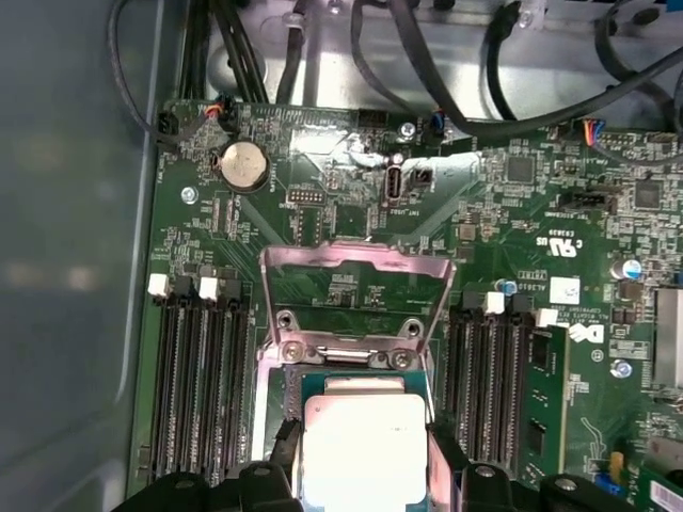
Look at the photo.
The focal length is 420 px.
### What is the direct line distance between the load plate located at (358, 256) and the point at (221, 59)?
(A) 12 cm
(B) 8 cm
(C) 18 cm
(A)

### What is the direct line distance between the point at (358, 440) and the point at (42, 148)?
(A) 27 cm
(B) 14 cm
(B)

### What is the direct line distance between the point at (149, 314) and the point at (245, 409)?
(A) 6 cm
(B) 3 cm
(A)

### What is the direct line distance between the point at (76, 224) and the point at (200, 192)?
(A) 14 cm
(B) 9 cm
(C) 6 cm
(C)

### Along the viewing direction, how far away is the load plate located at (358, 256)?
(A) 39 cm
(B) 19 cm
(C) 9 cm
(B)

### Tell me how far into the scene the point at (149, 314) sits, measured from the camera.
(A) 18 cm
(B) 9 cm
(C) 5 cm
(A)

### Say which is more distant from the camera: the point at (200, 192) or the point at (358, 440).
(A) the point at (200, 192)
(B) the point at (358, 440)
(A)

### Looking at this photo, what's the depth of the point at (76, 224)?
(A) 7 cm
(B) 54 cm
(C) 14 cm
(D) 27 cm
(C)

